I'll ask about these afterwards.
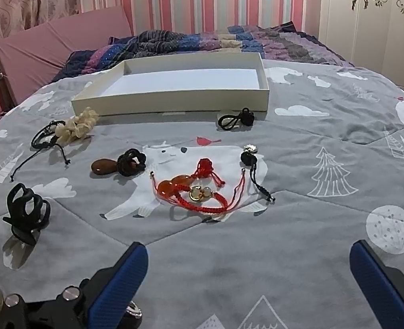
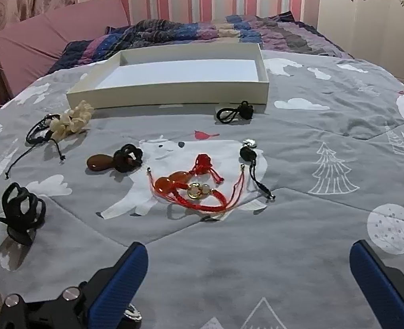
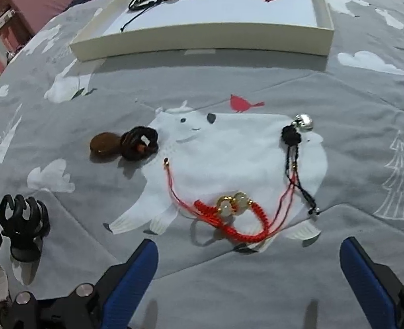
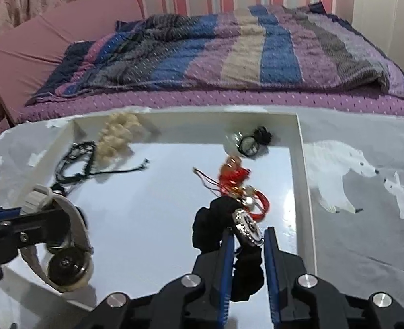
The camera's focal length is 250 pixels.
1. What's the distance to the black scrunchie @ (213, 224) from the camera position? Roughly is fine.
0.12 m or so.
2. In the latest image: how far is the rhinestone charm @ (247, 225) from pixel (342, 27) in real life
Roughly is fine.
The distance is about 2.00 m.
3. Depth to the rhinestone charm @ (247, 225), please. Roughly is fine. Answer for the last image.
That's 0.11 m.
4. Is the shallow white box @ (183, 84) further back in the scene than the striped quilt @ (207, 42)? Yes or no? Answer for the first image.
No.
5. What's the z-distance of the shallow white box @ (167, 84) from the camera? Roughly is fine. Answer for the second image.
Roughly 0.33 m.
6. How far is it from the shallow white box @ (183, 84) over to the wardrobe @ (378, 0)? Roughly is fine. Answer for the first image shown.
2.53 m or so.
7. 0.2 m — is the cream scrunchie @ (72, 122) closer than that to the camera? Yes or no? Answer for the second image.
No.
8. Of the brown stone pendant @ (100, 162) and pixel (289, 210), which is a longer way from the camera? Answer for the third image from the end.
The brown stone pendant @ (100, 162) lies farther out.
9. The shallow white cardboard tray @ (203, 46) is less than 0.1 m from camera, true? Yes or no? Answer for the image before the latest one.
No.
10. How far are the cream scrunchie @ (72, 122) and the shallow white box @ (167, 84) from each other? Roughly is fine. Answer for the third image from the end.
Approximately 0.14 m.
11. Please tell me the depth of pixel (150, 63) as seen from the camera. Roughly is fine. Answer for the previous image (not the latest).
Approximately 0.26 m.
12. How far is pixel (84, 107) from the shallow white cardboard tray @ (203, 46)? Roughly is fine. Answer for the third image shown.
0.14 m or so.
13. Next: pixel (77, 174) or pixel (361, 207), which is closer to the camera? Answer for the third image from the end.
Closer: pixel (361, 207)
